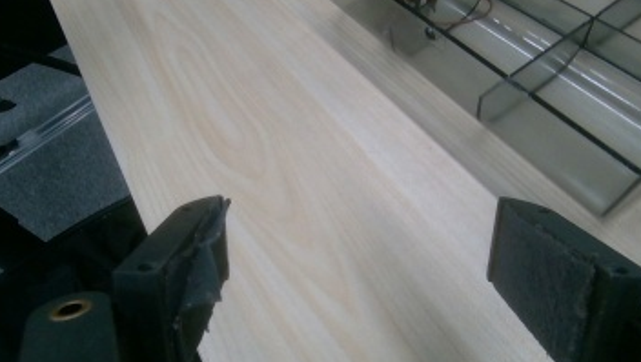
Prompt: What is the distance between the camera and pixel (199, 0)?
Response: 11.2 inches

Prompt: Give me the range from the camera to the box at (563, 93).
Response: 7.0 inches

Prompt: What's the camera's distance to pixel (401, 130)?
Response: 7.5 inches

